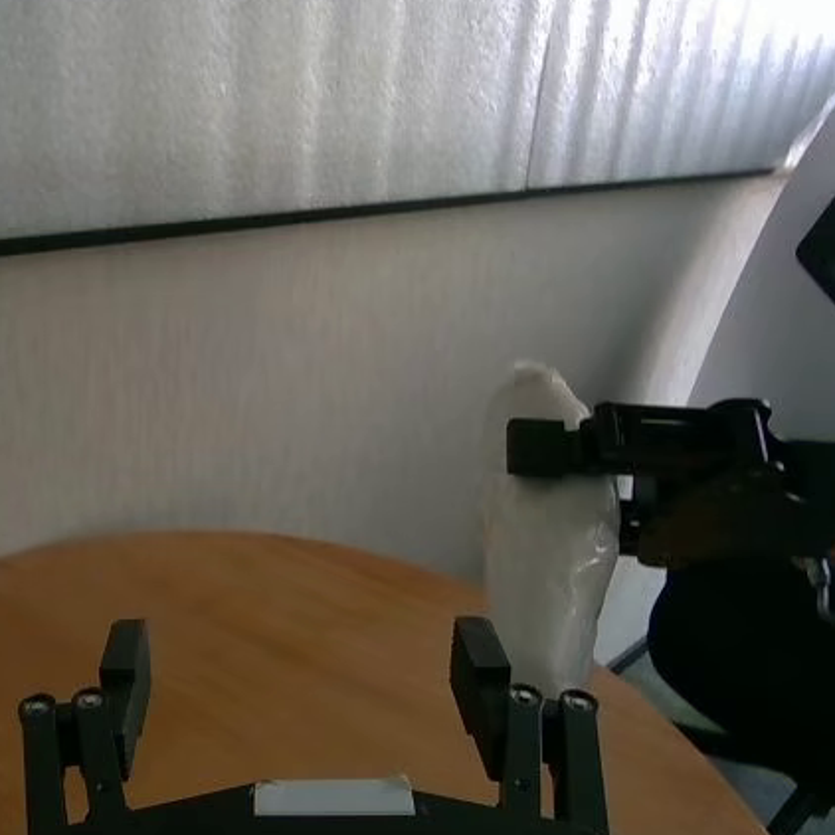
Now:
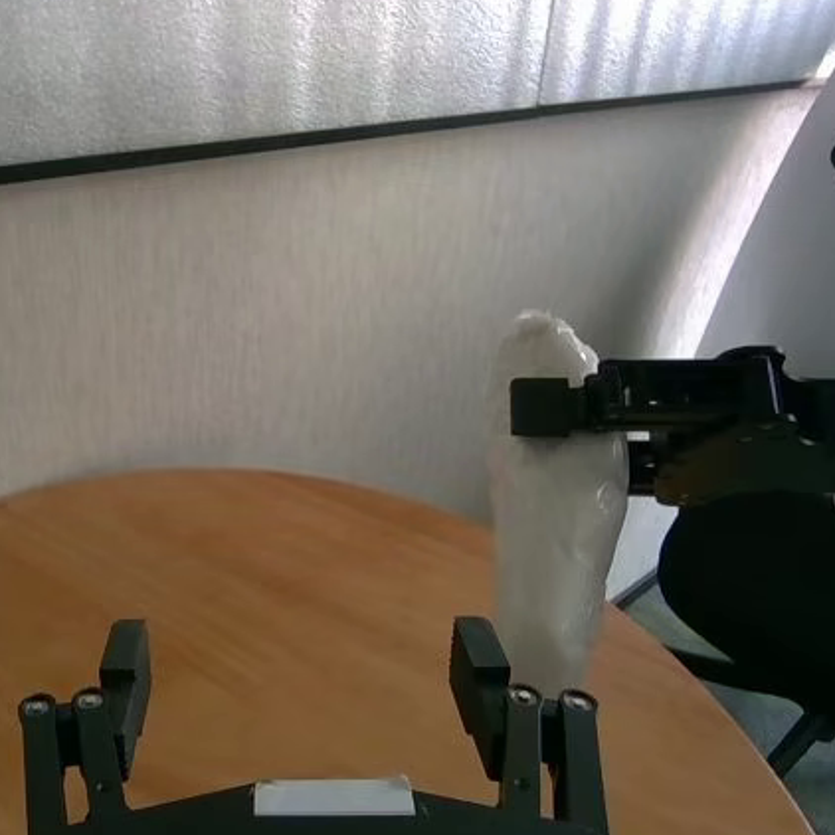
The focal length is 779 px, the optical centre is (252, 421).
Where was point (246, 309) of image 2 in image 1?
[249, 375]
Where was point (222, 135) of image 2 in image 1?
[232, 211]
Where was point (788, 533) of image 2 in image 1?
[775, 602]
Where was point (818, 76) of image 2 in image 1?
[785, 165]
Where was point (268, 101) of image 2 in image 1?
[275, 181]
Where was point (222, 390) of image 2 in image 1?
[224, 454]
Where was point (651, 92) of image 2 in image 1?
[632, 177]
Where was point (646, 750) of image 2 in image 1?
[647, 816]
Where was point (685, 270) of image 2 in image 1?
[667, 343]
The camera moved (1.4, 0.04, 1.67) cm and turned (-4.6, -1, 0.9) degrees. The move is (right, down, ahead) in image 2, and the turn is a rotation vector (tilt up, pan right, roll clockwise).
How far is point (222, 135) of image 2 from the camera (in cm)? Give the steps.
Match in image 1: (232, 211)
Lens distortion: small
Corrected for the turn = (232, 211) rotated by (4.6, 1, -0.9) degrees = (241, 143)
Disparity in x = 241 - 222 = 19 px
Pixels from centre = 241 - 252 = -11 px
Depth = (focal length · move right - pixels from centre · move ahead) / disparity = (779 · 1.4 - (-11) · 1.67) / 19 = (1090.6 - (-18.37)) / 19 = 1108.97 / 19 = 58.4 cm
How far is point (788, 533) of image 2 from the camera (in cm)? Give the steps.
Match in image 1: (775, 602)
Lens distortion: small
Corrected for the turn = (775, 602) rotated by (4.6, 1, -0.9) degrees = (789, 531)
Disparity in y = 531 - 533 = -2 px, too small to triangulate
Depth by eye ≈ 100.3 cm
